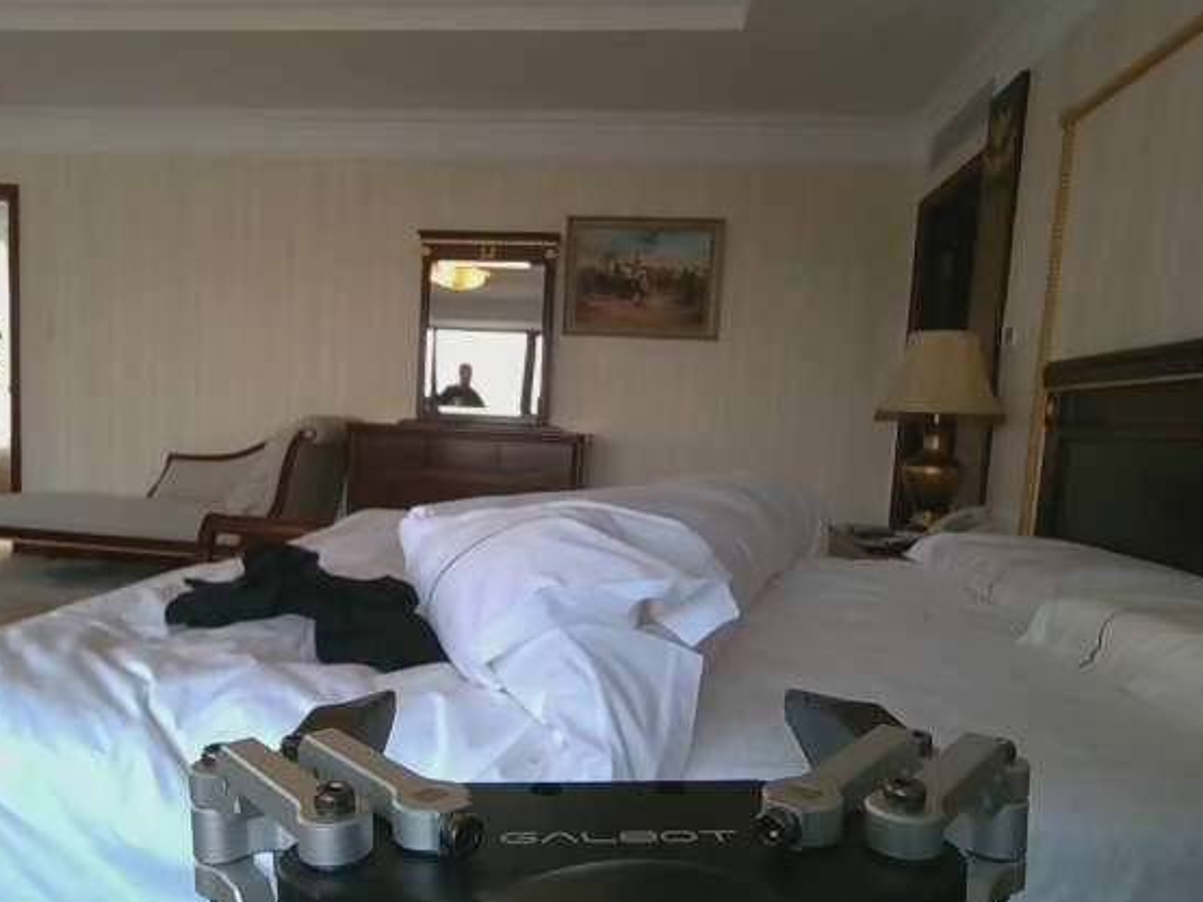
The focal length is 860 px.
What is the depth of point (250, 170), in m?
4.500
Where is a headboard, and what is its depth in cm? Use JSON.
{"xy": [1136, 484], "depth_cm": 211.3}
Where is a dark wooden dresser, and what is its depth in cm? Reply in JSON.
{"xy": [408, 462], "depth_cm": 409.7}
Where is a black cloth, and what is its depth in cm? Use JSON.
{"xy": [371, 625], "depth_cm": 111.1}
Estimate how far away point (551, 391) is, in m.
4.450
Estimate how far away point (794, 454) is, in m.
4.333
